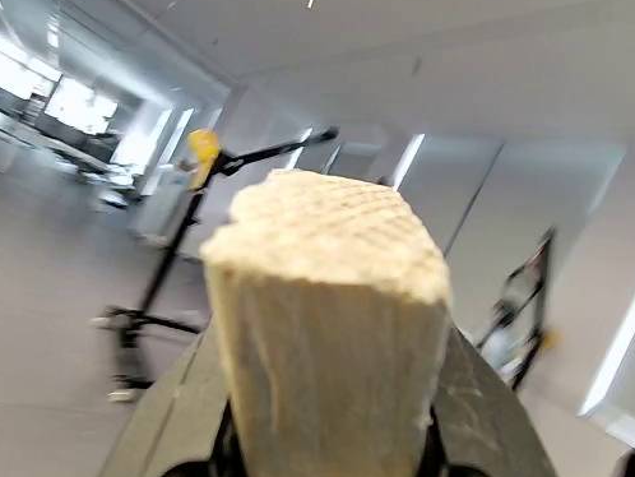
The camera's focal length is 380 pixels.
Please tell me the depth of the point at x=509, y=429 as seen from the camera. Round it. Spell it out.
Five centimetres.
Can you tell how far the point at x=240, y=291 is from the camera? Round it. Spell it out.
Five centimetres.
How much distance separates the camera from the point at x=244, y=333? Round it. Spell it out.
Five centimetres.
How far does the point at x=510, y=429 lie from the point of view of this shot? Round it. Spell it out.
Five centimetres.
